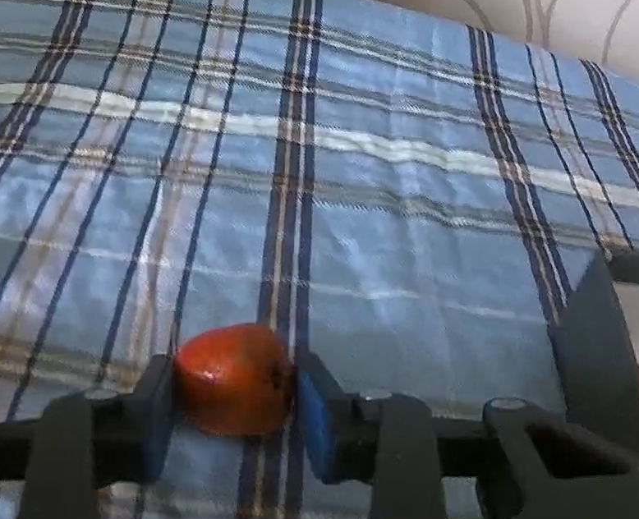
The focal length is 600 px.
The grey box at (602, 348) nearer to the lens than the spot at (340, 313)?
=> yep
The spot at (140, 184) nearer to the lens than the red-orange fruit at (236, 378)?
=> nope
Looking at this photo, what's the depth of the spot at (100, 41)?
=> about 29.1 cm
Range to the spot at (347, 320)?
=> about 20.2 cm
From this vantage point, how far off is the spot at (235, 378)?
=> about 13.1 cm
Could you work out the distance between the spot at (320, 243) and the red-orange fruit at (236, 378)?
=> about 10.1 cm
